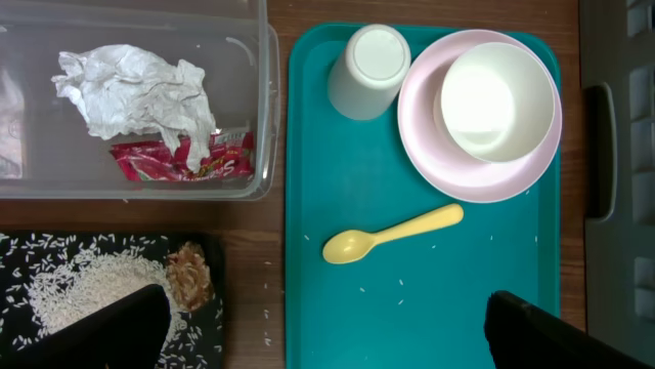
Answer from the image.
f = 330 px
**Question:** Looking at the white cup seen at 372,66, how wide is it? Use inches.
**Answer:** Approx. 2.2 inches

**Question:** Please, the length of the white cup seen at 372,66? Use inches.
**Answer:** Approx. 3.9 inches

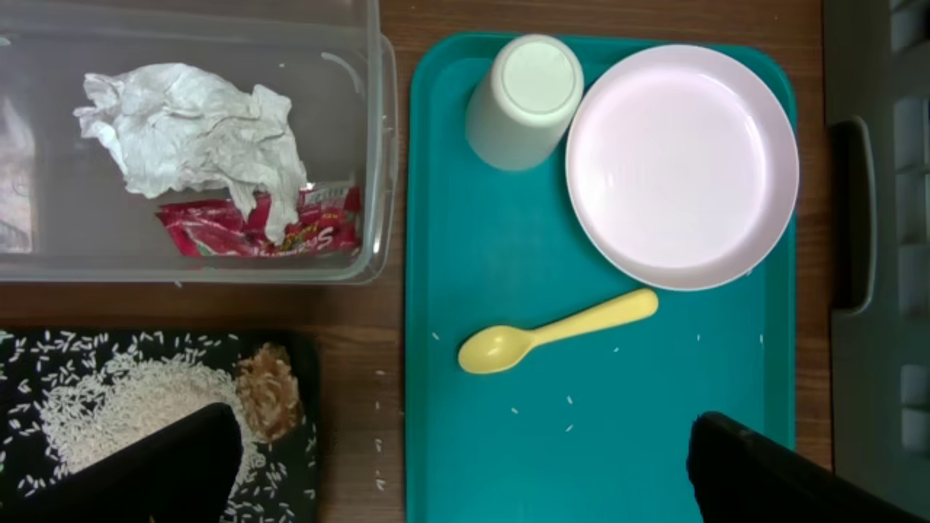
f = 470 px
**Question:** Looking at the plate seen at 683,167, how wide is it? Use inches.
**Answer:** Approx. 7.3 inches

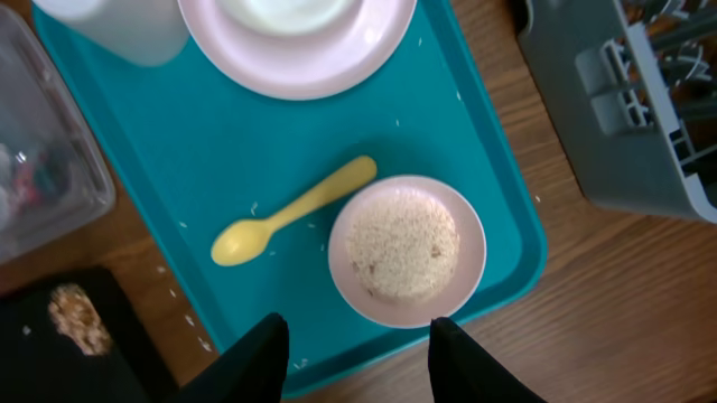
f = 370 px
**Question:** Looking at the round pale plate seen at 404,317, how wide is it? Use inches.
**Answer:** Approx. 4.7 inches

